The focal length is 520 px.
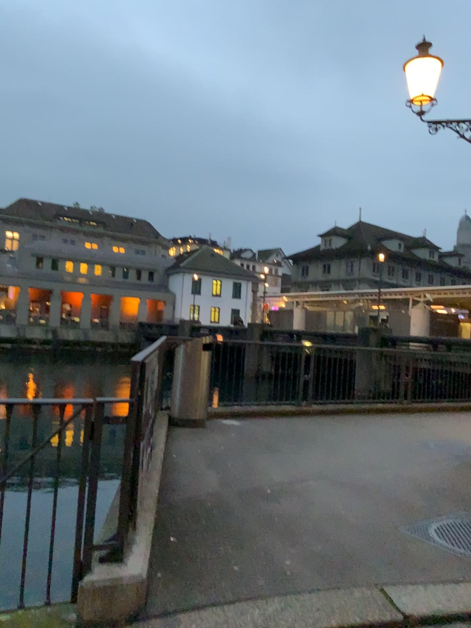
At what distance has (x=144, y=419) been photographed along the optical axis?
9.06 feet

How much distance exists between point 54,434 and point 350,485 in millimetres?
2850

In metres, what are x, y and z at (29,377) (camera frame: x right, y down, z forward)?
(-0.95, 0.33, 2.42)

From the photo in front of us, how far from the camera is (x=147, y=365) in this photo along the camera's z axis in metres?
2.70

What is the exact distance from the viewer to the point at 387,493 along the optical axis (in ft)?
14.1

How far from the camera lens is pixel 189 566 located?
2.92 m

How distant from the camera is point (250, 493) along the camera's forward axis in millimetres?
4094

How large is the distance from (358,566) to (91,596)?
5.04 feet

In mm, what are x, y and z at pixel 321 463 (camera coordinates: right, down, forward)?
(830, 1495, 4973)

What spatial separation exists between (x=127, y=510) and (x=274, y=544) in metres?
1.04

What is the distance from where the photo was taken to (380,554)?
10.6 feet

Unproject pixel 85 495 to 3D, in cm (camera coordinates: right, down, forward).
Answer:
(-72, 91, 251)

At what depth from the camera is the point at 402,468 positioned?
4906mm

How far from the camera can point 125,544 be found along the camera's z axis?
2.71 meters

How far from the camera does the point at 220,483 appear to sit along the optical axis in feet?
14.1
